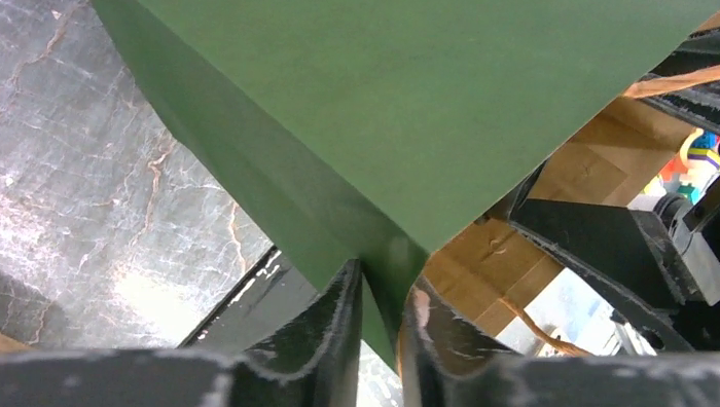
Operator: Say the depth of the spot at pixel 399,39. A rough figure will do.
Robot: 12 centimeters
Operator: How much further from the camera does the spot at pixel 318,241 appear to be than the spot at pixel 407,74? A rough figure will do.
Robot: 4 centimeters
Operator: What's the distance from my viewpoint to the spot at pixel 689,267? A rough figure will do.
Robot: 19 centimeters
Operator: distance from camera to the spot at pixel 643,22? A rough figure will do.
Robot: 12 centimeters
